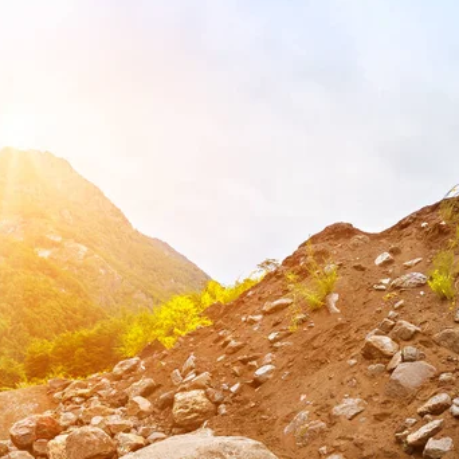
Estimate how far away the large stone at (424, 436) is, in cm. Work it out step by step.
Opposite edges: (405, 444), (443, 421)
True size ≈ 44.0 cm
Size in the image = √((443 − 405)² + (444 − 421)²) = 44 px
Focal length ≈ 450 px
Depth = focal length × true size / size in the image = 450 × 44.0 / 44 = 450.0 cm
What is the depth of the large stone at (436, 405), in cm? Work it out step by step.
Opposite edges: (420, 415), (449, 395)
True size ≈ 37.4 cm
Size in the image = √((449 − 420)² + (415 − 395)²) = 35 px
Depth = focal length × true size / size in the image = 450 × 37.4 / 35 = 480.9 cm
